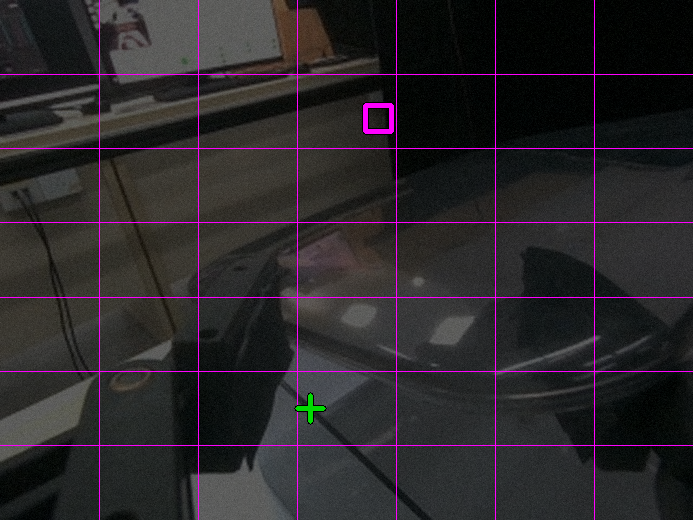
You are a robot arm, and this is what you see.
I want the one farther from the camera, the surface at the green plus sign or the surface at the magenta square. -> The surface at the magenta square
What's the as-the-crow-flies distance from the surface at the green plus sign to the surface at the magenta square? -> Roughly 1.63 meters
